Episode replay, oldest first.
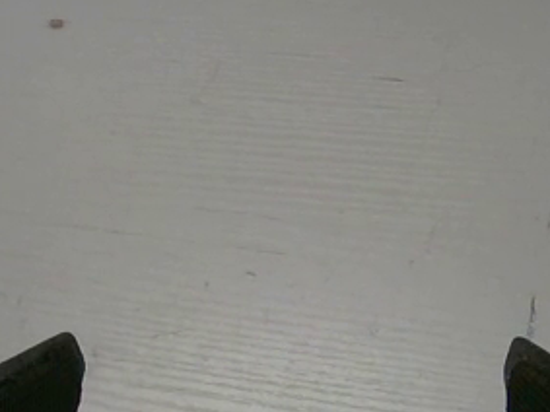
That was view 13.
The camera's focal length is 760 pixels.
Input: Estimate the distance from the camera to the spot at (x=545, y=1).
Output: Roughly 12.5 inches
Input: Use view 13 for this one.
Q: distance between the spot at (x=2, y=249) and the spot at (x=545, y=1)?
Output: Roughly 9.3 inches
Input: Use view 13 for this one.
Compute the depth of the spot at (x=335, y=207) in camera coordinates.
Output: Roughly 10.9 inches
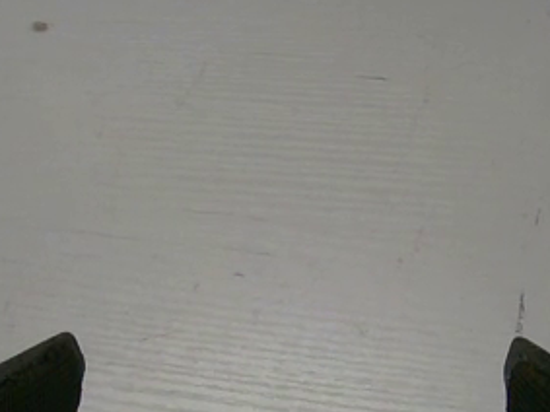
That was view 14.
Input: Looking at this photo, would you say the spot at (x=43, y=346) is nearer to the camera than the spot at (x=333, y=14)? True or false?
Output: True
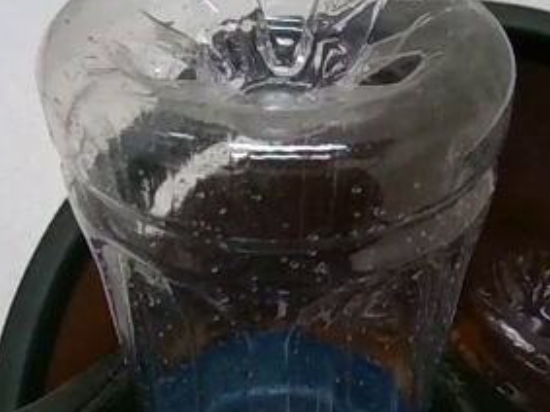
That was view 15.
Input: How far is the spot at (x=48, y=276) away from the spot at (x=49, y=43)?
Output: Roughly 11.7 inches
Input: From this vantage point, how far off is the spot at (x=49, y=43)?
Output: Roughly 17.0 inches
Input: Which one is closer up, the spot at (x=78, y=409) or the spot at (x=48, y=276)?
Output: The spot at (x=78, y=409)
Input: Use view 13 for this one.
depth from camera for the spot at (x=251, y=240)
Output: Roughly 10.7 inches
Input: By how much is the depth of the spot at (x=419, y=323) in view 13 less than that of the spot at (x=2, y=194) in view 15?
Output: 6.8 inches
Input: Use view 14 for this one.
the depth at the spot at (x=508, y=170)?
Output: Roughly 10.9 inches
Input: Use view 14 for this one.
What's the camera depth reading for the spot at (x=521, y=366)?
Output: Roughly 5.1 inches
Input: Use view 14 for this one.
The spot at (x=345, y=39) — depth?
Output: Roughly 12.5 inches
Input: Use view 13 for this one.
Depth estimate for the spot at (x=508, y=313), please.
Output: Roughly 9.8 inches
